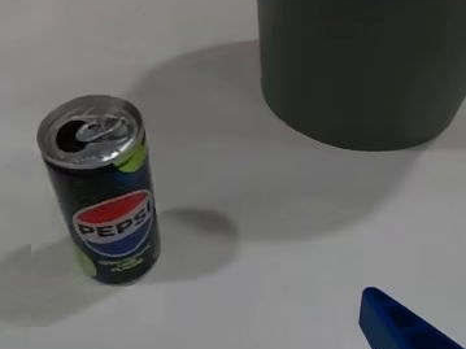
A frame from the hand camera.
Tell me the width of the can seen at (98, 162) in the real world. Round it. I'd put it at 5 cm.
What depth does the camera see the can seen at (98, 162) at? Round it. 23 cm or so.
